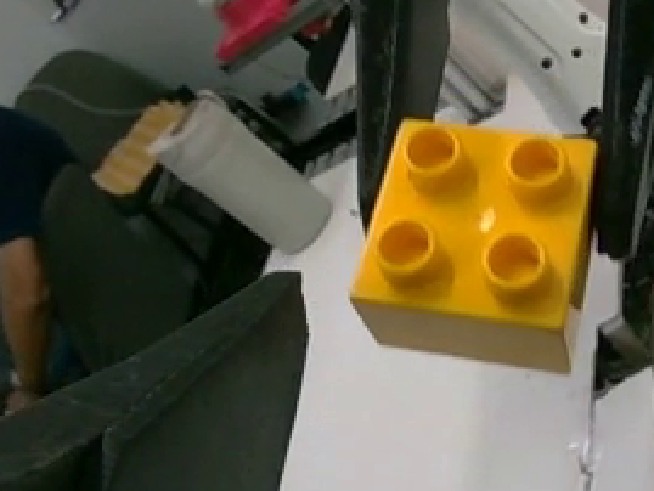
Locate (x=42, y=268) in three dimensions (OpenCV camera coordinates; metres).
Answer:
(-0.541, 0.040, 2.002)

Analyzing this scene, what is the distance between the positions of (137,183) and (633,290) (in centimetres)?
227.4

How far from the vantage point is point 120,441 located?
8.9 cm

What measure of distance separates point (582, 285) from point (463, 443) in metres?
0.595

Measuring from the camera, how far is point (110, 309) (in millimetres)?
2122

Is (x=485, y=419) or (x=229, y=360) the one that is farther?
(x=485, y=419)

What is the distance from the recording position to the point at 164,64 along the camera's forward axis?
305.6cm

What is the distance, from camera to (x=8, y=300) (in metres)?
1.991

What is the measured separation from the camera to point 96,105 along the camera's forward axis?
2984mm

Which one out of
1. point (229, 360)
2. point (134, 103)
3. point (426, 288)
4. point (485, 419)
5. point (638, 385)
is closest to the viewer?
point (229, 360)

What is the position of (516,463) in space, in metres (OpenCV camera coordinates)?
(0.132, 0.151, 0.664)

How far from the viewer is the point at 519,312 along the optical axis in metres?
0.130

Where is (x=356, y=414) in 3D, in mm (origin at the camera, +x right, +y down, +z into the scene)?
(27, 143, 834)

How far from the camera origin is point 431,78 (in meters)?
0.175

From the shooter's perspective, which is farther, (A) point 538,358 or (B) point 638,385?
(B) point 638,385

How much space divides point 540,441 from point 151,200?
228.3 cm

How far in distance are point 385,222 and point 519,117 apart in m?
0.791

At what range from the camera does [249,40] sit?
159.9cm

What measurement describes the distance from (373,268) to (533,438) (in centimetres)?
55.9

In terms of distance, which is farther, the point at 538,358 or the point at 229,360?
the point at 538,358

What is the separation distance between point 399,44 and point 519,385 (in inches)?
22.95

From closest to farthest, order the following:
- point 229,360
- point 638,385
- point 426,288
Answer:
1. point 229,360
2. point 426,288
3. point 638,385

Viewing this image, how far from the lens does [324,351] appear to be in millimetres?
929
